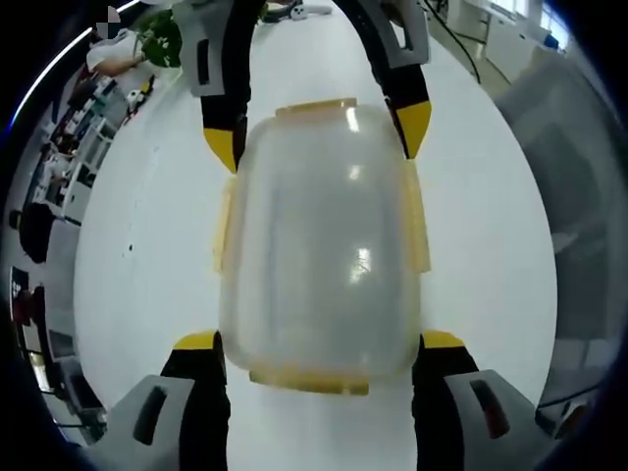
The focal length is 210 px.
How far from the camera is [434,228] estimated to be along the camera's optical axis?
162mm

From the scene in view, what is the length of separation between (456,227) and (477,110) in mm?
194

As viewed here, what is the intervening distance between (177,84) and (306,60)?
0.476 meters

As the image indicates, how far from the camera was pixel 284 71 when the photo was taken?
0.895 ft

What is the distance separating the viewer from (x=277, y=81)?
26.4 centimetres

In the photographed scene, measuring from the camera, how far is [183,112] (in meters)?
0.313

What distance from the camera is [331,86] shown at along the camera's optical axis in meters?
0.235

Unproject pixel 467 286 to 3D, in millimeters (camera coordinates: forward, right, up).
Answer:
(143, 128, -43)

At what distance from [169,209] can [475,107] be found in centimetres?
45.3

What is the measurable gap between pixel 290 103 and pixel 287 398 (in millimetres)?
339

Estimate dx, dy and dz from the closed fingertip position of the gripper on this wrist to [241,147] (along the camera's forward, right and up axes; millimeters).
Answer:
(2, -50, 111)

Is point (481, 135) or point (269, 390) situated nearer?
point (269, 390)

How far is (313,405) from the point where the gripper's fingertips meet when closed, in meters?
0.100

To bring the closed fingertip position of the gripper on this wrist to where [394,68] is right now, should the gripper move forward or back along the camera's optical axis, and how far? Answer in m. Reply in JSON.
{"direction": "back", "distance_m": 0.052}

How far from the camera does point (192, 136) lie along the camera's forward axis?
26.9 cm

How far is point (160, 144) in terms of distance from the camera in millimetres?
297

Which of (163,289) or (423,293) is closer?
(423,293)

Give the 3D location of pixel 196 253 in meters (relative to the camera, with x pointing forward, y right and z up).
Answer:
(0.203, -0.136, -0.019)

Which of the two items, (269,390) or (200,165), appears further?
(200,165)

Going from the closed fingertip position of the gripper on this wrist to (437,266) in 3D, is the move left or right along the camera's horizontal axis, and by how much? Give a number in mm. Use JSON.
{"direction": "right", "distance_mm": 102}

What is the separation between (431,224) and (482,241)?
56 mm

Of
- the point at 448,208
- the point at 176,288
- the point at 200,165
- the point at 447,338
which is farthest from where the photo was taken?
the point at 200,165

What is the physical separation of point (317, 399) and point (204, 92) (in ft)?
0.782

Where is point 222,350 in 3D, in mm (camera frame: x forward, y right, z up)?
(89, -51, -60)

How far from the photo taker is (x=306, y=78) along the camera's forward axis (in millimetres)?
252

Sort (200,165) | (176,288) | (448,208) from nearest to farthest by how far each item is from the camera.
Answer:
(448,208), (176,288), (200,165)

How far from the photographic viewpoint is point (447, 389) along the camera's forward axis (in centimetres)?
4.8
